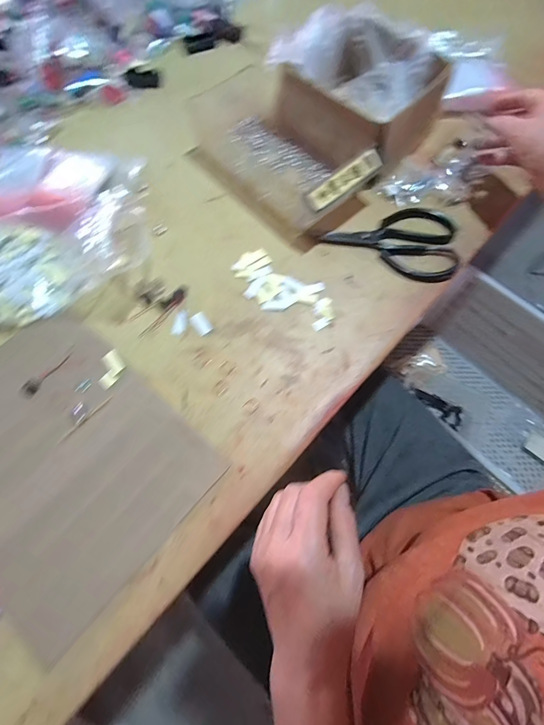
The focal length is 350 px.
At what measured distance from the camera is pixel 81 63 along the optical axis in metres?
0.534

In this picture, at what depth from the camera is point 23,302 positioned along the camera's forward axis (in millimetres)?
397

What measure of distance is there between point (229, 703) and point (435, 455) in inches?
32.64

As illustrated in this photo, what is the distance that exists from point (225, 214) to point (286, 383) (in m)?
0.249

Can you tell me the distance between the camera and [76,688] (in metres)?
0.282

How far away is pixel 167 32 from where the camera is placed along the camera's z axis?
0.576 m

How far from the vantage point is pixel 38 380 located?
0.371 metres

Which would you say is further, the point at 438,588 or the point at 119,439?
the point at 119,439

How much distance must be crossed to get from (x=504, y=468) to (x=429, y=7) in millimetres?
1250

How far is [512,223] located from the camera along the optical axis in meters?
1.154

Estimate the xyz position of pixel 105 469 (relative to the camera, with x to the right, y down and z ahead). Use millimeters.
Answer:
(-158, 101, 338)

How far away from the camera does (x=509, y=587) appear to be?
0.841 ft

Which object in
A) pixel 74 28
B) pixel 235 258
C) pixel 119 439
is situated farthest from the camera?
pixel 74 28

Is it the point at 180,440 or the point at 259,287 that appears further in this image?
the point at 259,287

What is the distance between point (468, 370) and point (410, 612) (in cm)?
101.8

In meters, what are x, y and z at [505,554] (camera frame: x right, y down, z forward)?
(0.184, 0.151, 0.279)

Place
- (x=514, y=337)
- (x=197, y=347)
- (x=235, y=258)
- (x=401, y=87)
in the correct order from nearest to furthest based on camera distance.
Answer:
(x=197, y=347) → (x=235, y=258) → (x=401, y=87) → (x=514, y=337)

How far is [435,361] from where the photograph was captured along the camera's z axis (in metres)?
1.104

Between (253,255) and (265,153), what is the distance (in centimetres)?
17.5

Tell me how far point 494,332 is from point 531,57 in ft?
2.174

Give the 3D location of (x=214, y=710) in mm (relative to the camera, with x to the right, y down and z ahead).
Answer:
(-133, 801, 842)

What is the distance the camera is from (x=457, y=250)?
16.62 inches

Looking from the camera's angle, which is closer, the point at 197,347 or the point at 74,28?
the point at 197,347
